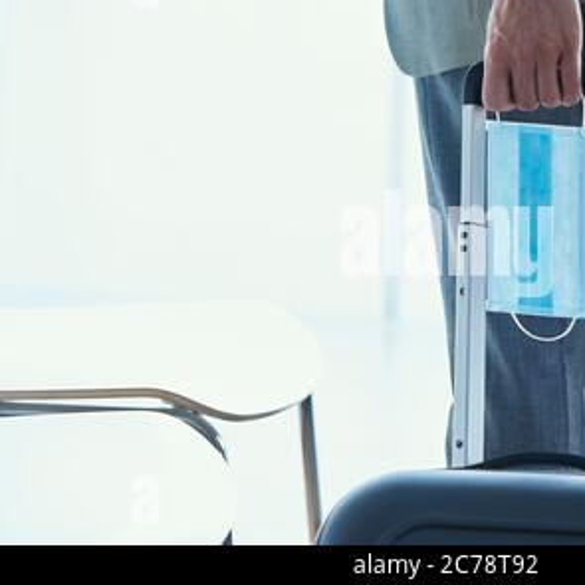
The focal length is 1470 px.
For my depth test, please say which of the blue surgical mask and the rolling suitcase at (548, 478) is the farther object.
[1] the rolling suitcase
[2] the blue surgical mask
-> 2
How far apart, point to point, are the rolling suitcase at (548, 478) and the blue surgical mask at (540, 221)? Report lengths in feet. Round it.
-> 1 ft.
